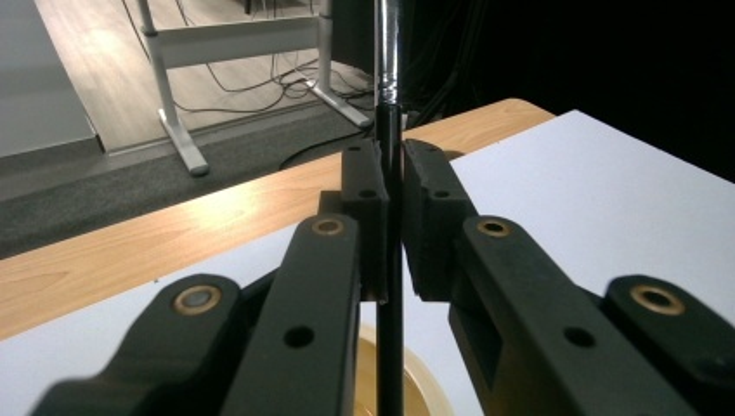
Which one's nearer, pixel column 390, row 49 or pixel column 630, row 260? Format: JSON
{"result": "pixel column 390, row 49"}
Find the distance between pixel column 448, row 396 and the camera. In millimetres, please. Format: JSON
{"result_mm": 231}
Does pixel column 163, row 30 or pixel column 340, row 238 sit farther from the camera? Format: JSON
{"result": "pixel column 163, row 30"}
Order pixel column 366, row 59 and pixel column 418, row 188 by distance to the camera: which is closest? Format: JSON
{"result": "pixel column 418, row 188"}
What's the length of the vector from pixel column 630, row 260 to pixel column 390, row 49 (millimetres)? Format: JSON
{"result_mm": 339}
